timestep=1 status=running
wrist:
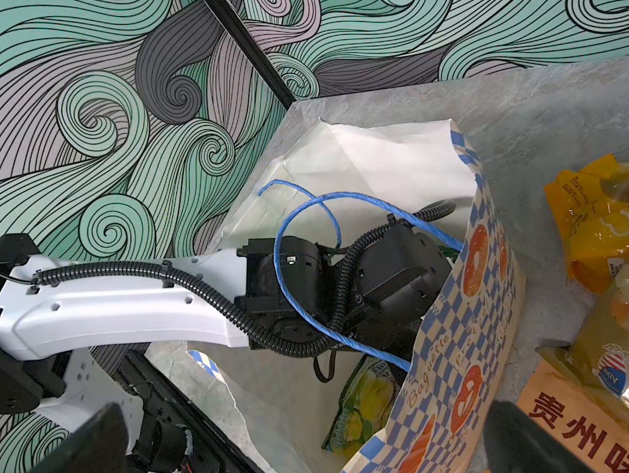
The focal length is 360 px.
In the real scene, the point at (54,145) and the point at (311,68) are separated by 59.2 centimeters, point to point.
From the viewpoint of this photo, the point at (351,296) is 30.2 centimeters away.
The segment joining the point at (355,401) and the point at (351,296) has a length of 20.6 centimeters.
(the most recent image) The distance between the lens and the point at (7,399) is 29.3 centimeters.
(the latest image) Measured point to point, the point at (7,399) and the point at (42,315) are 9.7 centimeters apart.
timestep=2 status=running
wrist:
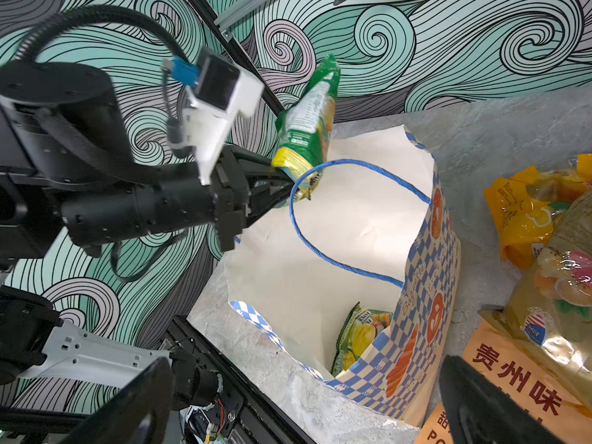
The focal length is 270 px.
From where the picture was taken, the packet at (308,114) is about 27.0 centimeters away.
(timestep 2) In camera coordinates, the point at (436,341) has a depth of 29.6 centimeters.
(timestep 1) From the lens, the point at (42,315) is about 25.5 centimeters away.
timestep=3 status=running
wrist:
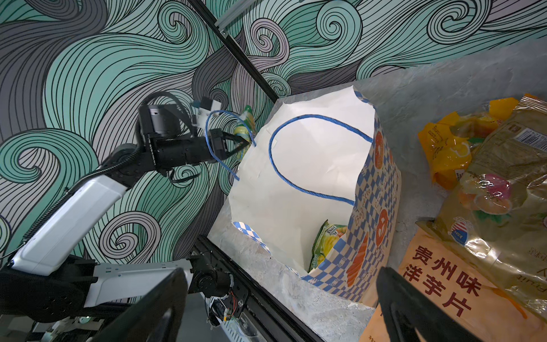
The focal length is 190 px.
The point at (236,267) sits 62.8 centimeters from the camera.
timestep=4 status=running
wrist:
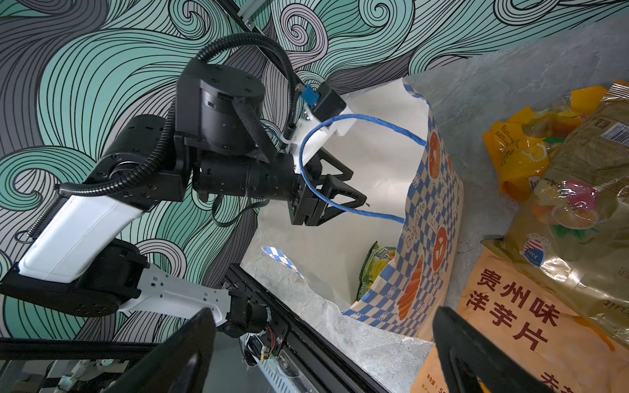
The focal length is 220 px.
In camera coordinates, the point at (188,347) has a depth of 7.7 centimeters.
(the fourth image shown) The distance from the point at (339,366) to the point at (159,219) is 64.4 centimeters.
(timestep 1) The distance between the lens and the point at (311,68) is 90.0 centimeters.
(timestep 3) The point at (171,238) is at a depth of 77.9 centimeters.
